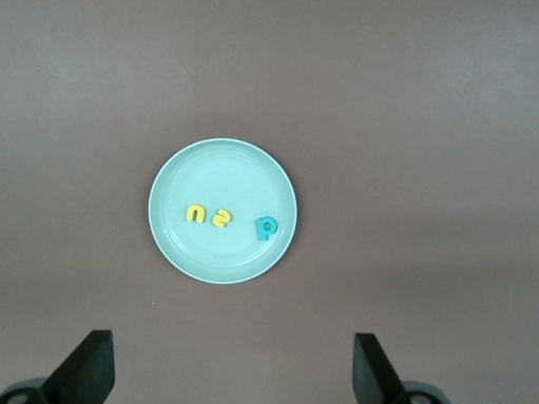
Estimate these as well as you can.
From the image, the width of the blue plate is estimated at 199 millimeters.
